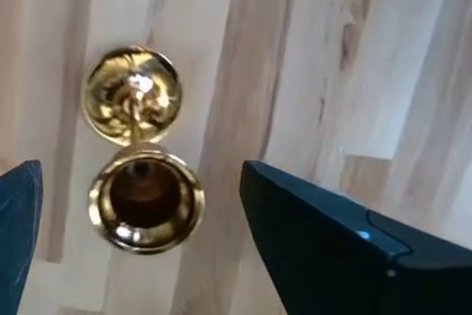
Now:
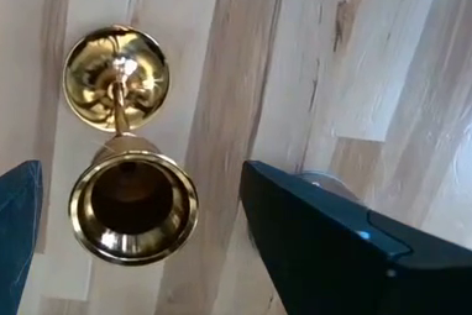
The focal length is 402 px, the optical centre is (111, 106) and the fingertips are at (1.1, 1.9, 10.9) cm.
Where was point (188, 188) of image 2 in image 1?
[192, 181]
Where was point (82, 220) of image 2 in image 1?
[101, 208]
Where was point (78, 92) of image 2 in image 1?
[96, 108]
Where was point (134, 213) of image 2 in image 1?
[147, 210]
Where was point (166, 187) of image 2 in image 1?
[174, 185]
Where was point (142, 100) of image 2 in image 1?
[156, 116]
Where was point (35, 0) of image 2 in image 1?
[58, 22]
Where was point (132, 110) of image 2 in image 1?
[146, 125]
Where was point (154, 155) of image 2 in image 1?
[164, 154]
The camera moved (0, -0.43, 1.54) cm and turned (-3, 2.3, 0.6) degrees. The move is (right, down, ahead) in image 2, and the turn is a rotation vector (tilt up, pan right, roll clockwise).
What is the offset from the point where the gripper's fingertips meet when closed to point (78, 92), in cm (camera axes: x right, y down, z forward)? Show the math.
In image 1: (96, 108)
Lens distortion: small
With the camera's turn undone = (96, 108) rotated by (3, -2.3, -0.6) degrees = (80, 87)
Shift in y = 87 - 92 = -5 px, too small to triangulate
Depth by eye: about 24.8 cm
Right of the camera = (x - centre x) * depth / focal length = (78 - 111) * 24.8 / 402 = -2.0 cm
Down from the camera = (y - centre y) * depth / focal length = (92 - 106) * 24.8 / 402 = -0.9 cm
From the fingertips = (right, down, depth) - fingertips = (-2.0, -0.9, 24.8) - (1.1, 1.9, 10.9) = (-3.1, -2.8, 13.9) cm
Between the fingers? no
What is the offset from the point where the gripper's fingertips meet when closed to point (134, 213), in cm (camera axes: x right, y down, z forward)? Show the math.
In image 1: (147, 210)
Lens distortion: small
With the camera's turn undone = (147, 210) rotated by (3, -2.3, -0.6) degrees = (131, 187)
Shift in y = 187 - 213 = -26 px
Pixels from centre = 187 - 106 = 81 px
Depth = (focal length * move down - pixels from centre * move ahead) / shift = (402 * (-0.43) - 81 * 1.54) / (-26) = (-172.86 - 124.74) / (-26) = -297.6 / (-26) = 11.4 cm
Right of the camera = (x - centre x) * depth / focal length = (134 - 111) * 11.4 / 402 = 0.7 cm
Down from the camera = (y - centre y) * depth / focal length = (213 - 106) * 11.4 / 402 = 3.0 cm
From the fingertips = (right, down, depth) - fingertips = (0.7, 3.0, 11.4) - (1.1, 1.9, 10.9) = (-0.4, 1.1, 0.5) cm
Between the fingers? maybe
